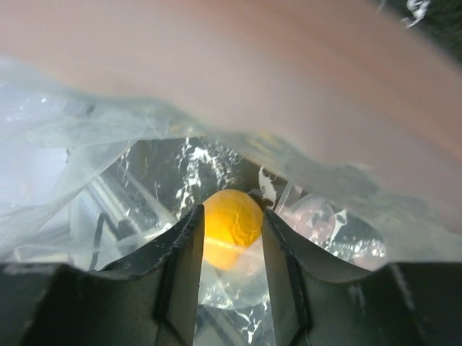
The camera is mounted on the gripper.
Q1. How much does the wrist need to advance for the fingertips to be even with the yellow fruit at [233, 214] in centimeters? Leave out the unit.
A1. 4

